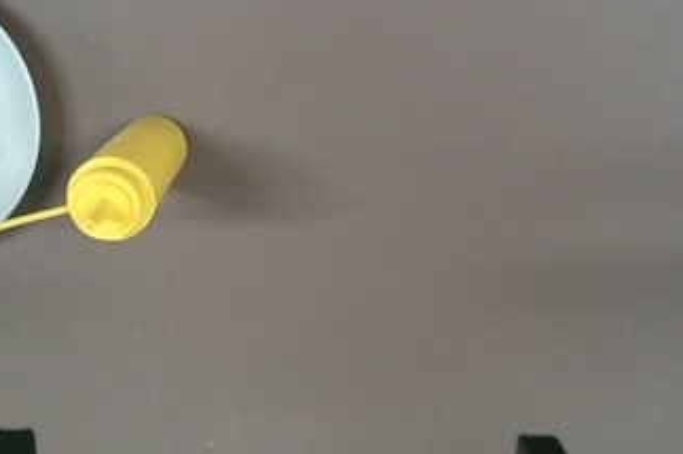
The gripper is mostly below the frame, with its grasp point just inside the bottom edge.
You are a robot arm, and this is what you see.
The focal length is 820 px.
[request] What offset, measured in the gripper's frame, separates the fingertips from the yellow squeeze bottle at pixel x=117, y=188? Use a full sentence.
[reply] For the jaws to reach the yellow squeeze bottle at pixel x=117, y=188, they need to travel 4 inches left, 0 inches up and 11 inches forward.
